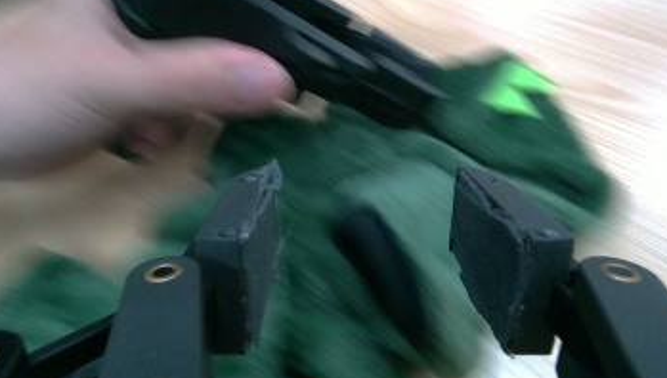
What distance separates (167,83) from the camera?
138 mm

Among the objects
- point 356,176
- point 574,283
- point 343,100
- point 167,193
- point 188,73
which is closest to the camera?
point 574,283

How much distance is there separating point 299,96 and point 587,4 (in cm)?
23.1

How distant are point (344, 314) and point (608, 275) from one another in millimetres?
103

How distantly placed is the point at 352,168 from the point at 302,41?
0.065 m

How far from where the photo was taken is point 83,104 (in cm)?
14.1

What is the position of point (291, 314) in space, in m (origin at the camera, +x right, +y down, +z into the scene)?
(-0.016, 0.047, 0.159)

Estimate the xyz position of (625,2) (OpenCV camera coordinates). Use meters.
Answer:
(0.188, -0.120, 0.263)

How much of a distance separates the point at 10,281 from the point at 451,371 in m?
0.200

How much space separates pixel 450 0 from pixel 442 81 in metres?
0.115

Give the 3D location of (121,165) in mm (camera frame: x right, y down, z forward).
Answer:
(-122, -14, 237)

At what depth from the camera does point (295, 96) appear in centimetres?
14.7

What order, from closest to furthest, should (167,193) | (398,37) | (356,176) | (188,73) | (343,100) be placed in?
(188,73), (343,100), (356,176), (167,193), (398,37)

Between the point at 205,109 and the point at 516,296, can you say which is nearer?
the point at 516,296

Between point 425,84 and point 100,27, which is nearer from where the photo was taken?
point 100,27

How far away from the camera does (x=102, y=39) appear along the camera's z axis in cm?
13.6

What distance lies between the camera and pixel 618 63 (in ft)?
0.760

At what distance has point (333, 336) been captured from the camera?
14.8 centimetres

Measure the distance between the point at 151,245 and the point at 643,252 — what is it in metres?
0.217

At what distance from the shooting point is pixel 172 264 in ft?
0.223

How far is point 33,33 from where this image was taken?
0.136 metres

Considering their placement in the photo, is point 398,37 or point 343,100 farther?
point 398,37

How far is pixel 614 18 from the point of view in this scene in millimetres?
255
